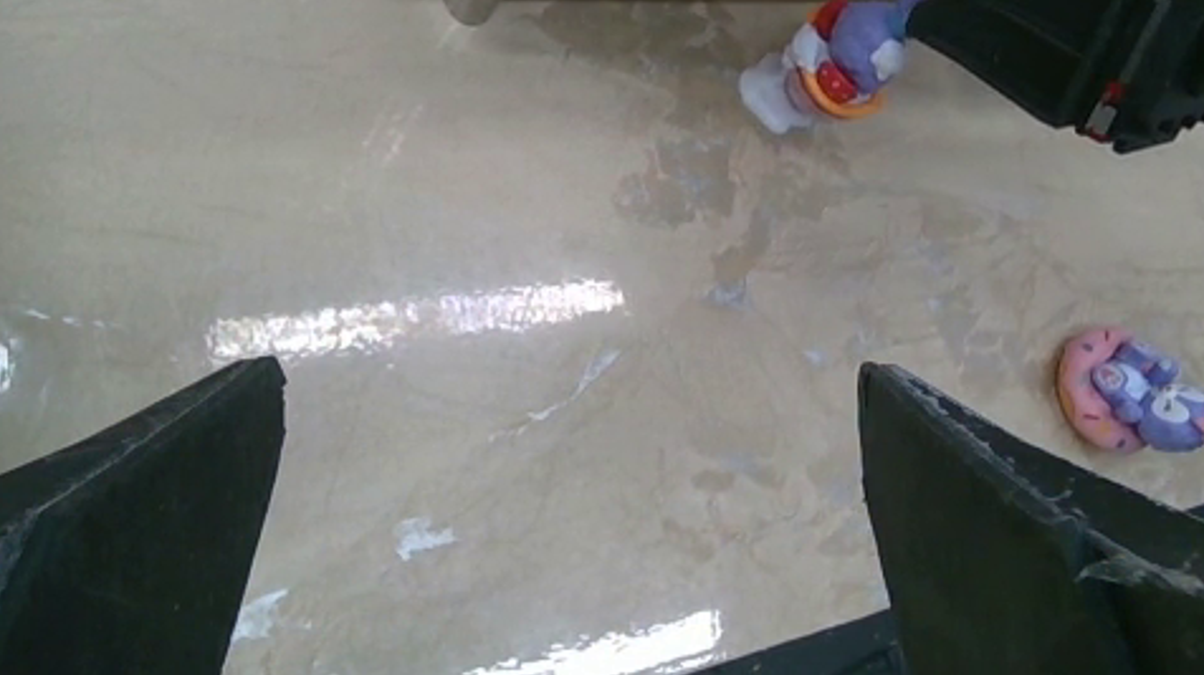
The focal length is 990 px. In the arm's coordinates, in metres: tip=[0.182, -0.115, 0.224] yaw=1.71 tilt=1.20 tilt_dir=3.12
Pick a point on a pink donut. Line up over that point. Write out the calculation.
Pink donut: pixel (1091, 347)
Going straight down, the gripper lands at: (347, 480)
Gap right in the picture ≈ 0.344 m
Gap up in the picture ≈ 0.072 m
Picture right, in the arm's axes = (cos(yaw), sin(yaw)) = (cos(1.71), sin(1.71)) = (-0.139, 0.990)
Picture up, in the arm's axes = (-sin(yaw), cos(yaw)) = (-0.990, -0.139)
Move = gap right × picture right + gap up × picture up = 0.344 × (-0.139, 0.990) + 0.072 × (-0.990, -0.139) = (-0.119, 0.331) m
Target = tip + move = (0.182, -0.115) + (-0.119, 0.331) = (0.063, 0.216) m
Length of the move = √((-0.119)² + 0.331²) = 0.352 m
Already lined up (within 0.02 m)? 0.352 ≥ 0.02, so no
